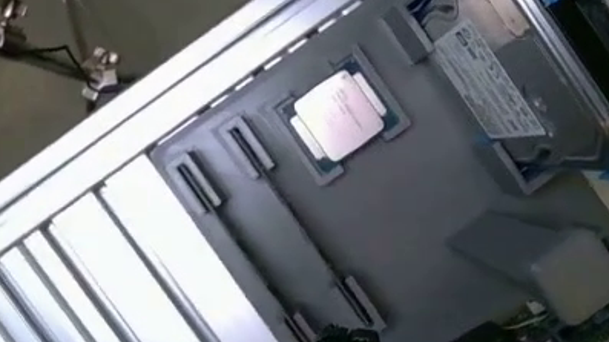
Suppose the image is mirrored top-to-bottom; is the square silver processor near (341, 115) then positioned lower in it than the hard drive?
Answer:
no
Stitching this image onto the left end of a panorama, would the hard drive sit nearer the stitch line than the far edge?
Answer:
yes
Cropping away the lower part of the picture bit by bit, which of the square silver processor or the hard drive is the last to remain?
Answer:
the hard drive
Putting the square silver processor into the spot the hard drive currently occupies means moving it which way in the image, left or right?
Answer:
right
